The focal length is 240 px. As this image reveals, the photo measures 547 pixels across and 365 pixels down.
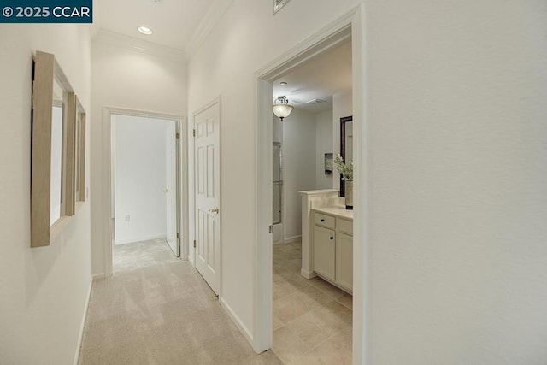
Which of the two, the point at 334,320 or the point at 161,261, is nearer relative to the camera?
the point at 334,320

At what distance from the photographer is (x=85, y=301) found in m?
2.17

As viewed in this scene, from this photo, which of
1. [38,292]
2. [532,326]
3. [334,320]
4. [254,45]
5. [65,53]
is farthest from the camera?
[334,320]

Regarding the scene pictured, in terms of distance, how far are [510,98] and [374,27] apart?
1.79 feet

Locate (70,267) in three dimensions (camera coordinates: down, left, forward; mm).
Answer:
(545, 1307, 1552)

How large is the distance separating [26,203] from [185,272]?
2501 mm

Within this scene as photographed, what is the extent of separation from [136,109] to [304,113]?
2928mm

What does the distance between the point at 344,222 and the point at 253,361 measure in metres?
1.49

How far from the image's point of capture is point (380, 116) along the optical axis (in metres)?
0.93

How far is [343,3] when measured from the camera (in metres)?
1.07

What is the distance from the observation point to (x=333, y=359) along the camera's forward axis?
1.69 m

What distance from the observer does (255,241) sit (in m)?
1.75

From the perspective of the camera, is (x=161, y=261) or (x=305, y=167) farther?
(x=305, y=167)

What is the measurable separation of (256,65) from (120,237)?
404 centimetres

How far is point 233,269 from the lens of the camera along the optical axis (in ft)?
6.91

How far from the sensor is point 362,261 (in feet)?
3.27

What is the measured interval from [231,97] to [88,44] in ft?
5.66

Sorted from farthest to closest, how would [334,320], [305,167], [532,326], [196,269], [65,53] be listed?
1. [305,167]
2. [196,269]
3. [334,320]
4. [65,53]
5. [532,326]

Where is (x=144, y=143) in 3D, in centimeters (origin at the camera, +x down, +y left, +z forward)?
(-72, 237, 442)

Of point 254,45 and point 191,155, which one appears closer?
point 254,45

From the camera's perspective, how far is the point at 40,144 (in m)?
0.89

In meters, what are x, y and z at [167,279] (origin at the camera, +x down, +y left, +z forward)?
(1.17, 1.27, 2.88)

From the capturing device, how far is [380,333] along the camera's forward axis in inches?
37.6
